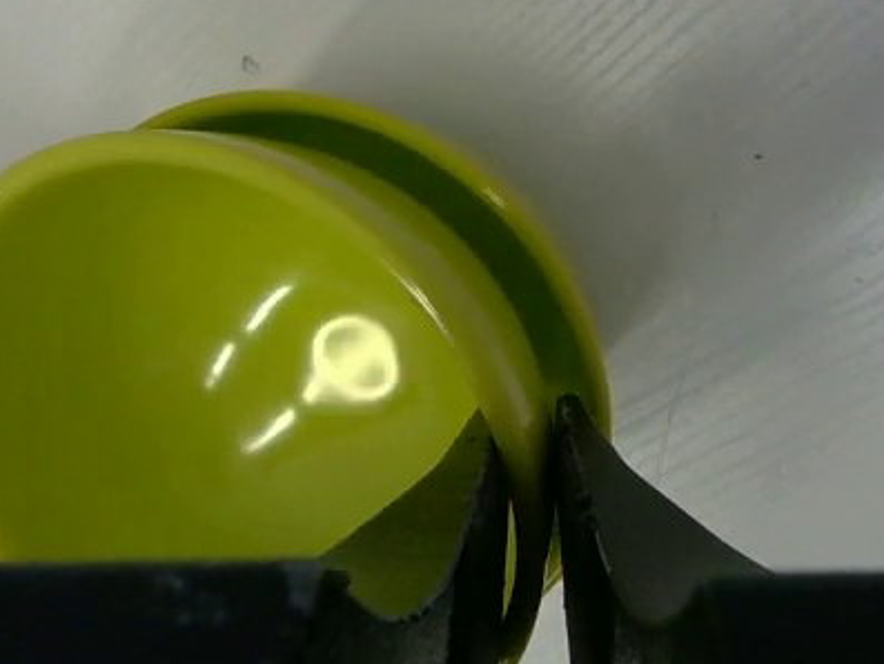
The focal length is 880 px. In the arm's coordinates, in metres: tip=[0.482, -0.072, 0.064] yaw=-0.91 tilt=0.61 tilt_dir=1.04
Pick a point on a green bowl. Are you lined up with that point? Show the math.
Green bowl: pixel (197, 344)
Spot straight below the gripper: (535, 395)
Offset right in the picture ≈ -0.074 m
Offset up in the picture ≈ -0.003 m
Picture right, in the arm's axes = (cos(yaw), sin(yaw)) = (cos(-0.91), sin(-0.91)) = (0.614, -0.790)
Picture up, in the arm's axes = (-sin(yaw), cos(yaw)) = (0.790, 0.614)
Move = offset right * picture right + offset up * picture up = -0.074 * (0.614, -0.790) + (-0.003) * (0.790, 0.614) = (-0.048, 0.057) m
Goal = tip + move = (0.482, -0.072) + (-0.048, 0.057) = (0.434, -0.015) m
Distance to move = sqrt((-0.048)^2 + 0.057^2) = 0.075 m
Lined up (within 0.02 m)? 0.075 >= 0.02, so no
